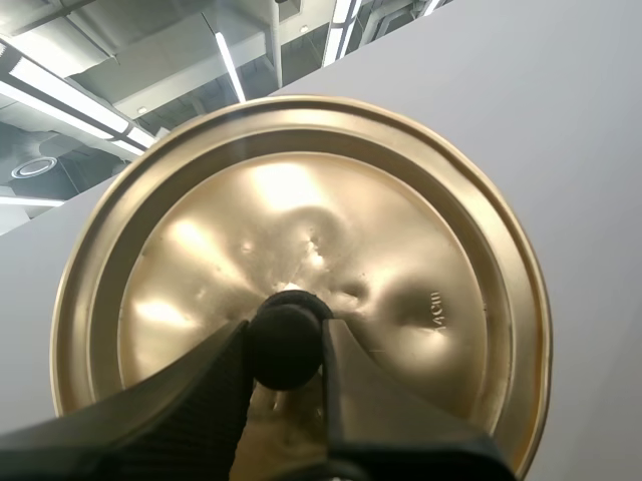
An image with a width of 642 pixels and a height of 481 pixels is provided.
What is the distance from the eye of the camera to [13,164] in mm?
1628

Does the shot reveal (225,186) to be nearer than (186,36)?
Yes

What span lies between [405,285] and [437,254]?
16 mm

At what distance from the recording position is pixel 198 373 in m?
0.088

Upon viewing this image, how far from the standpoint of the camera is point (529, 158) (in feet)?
1.330

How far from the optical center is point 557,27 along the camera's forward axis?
40.6 centimetres

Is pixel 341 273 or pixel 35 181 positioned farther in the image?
pixel 35 181

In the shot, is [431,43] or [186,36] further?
[186,36]

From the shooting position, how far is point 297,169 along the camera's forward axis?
0.145m

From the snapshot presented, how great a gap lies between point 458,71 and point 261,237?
34.7cm

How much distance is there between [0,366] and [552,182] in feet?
1.887

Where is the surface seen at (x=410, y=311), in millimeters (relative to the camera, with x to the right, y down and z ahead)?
(30, 27, 138)

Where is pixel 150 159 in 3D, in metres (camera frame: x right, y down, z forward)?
(-0.064, -0.027, 0.142)

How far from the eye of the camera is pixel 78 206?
0.367 metres

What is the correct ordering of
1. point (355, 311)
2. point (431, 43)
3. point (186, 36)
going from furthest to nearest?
point (186, 36), point (431, 43), point (355, 311)

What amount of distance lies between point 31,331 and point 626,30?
2.195 ft

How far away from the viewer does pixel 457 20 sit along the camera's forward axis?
0.402 m

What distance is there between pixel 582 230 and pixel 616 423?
0.208 m

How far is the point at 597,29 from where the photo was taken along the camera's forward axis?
0.407 m

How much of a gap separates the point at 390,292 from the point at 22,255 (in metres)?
0.381

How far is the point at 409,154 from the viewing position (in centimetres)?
13.6

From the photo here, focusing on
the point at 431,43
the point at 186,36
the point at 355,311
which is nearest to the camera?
the point at 355,311

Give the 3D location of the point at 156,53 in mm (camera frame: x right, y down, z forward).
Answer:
(-667, -717, 1532)
